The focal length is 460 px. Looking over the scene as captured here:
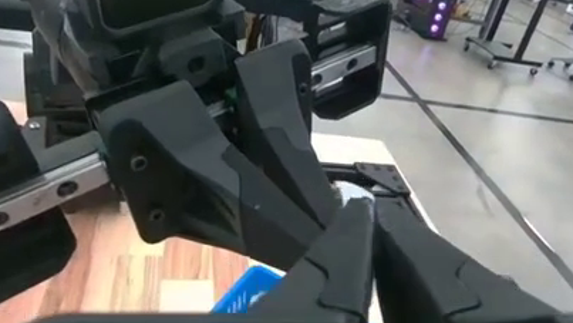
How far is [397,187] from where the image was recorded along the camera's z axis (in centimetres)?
58.1

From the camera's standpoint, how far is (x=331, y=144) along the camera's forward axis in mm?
667

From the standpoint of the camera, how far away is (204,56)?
16.7 cm

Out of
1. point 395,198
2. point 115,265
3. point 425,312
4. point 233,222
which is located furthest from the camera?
point 395,198

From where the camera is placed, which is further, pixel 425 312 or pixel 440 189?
pixel 440 189

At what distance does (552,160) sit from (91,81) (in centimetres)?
313.0

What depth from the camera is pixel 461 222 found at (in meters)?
2.05

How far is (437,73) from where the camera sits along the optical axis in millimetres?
3675

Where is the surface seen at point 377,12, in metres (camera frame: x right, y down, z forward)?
(0.038, -0.062, 0.185)

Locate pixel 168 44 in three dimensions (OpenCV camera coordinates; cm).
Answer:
(-4.1, -4.1, 16.4)

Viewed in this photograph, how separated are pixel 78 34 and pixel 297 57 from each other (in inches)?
3.07

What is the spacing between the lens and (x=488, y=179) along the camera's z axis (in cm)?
241.2

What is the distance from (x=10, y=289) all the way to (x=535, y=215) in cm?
245.0

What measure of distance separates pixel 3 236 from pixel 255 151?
84 millimetres

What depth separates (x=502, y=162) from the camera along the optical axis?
2.60 meters

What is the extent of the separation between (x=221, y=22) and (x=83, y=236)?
0.34m

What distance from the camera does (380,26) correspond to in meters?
0.19

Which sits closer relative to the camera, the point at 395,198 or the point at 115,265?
the point at 115,265

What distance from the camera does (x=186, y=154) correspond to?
13.9 centimetres

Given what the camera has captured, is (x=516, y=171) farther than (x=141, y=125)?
Yes

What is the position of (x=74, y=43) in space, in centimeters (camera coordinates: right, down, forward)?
(-7.5, -4.2, 16.9)

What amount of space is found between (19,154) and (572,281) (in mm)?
2185

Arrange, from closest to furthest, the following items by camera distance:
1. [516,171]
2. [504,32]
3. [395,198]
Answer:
[395,198]
[516,171]
[504,32]
